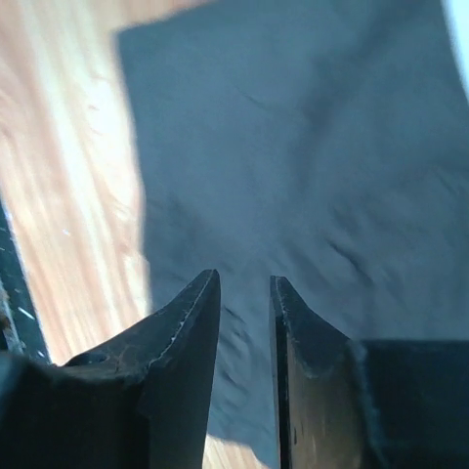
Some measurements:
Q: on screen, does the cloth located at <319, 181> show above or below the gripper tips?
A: The cloth located at <319, 181> appears above the gripper tips in the image.
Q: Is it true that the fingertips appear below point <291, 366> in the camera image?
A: No.
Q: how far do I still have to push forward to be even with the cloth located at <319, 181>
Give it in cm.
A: Around 8.7 cm to go.
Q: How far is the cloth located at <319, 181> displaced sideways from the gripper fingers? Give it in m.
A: About 0.039 m to the right.
